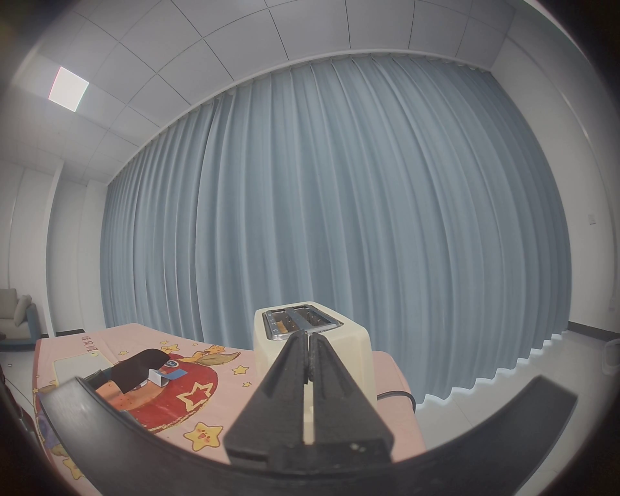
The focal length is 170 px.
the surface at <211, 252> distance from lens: 107.7 cm.
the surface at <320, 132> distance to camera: 98.0 cm.
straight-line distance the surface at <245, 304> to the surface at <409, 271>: 97.0 cm.
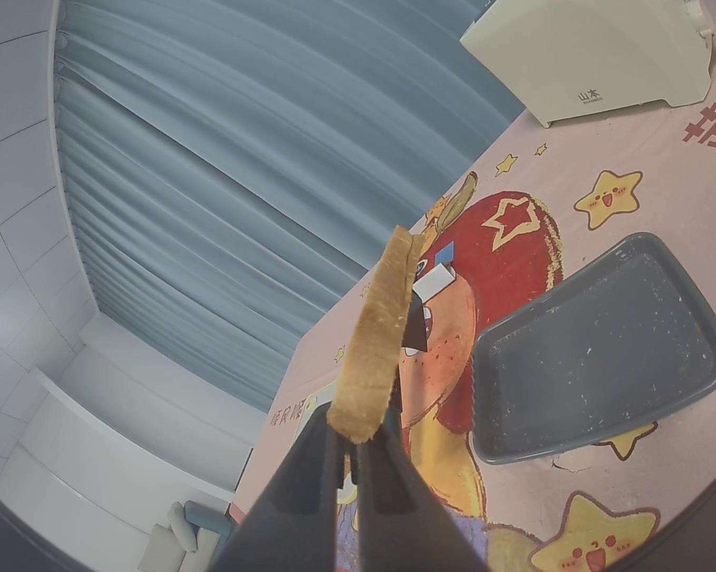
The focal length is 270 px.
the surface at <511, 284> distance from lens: 23.1 cm.
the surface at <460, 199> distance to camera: 42.3 cm.
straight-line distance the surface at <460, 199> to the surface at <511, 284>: 24.0 cm.
